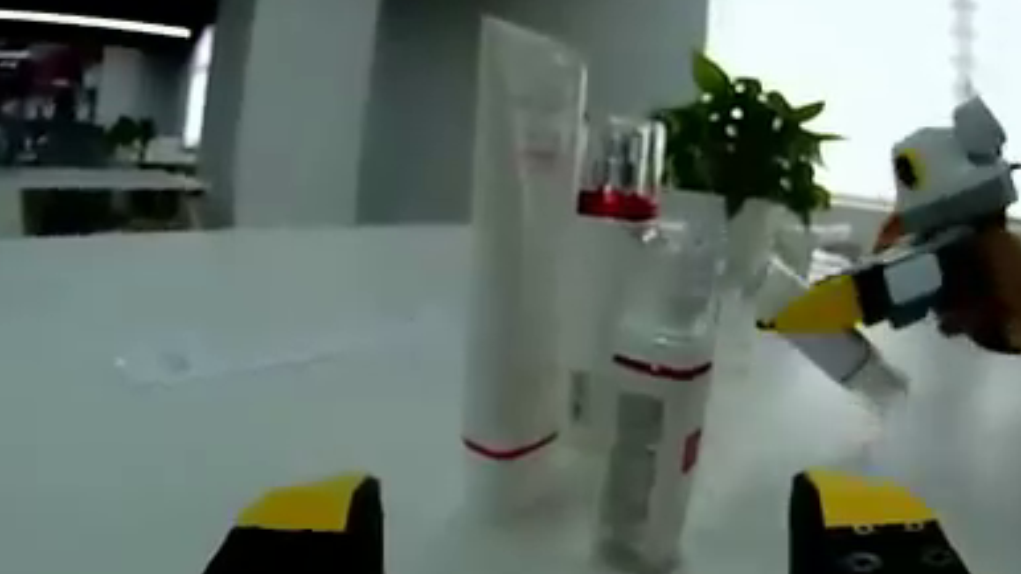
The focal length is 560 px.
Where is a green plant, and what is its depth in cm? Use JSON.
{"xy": [741, 144], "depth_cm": 90.1}
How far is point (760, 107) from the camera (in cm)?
90.3
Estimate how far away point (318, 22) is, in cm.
244.7
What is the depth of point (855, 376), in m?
0.283
